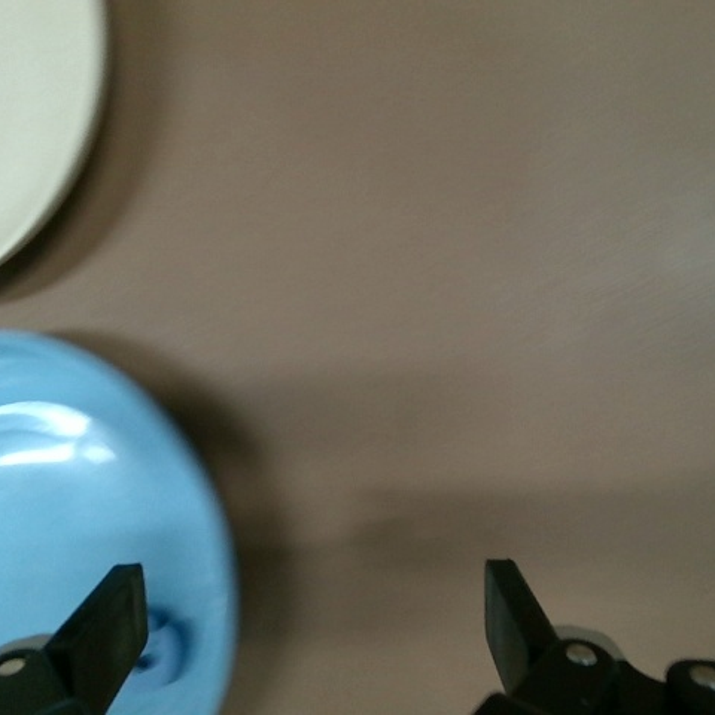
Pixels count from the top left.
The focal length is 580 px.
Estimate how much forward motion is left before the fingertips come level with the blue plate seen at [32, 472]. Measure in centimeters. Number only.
8.0
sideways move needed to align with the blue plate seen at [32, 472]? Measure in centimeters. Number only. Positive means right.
-12.5
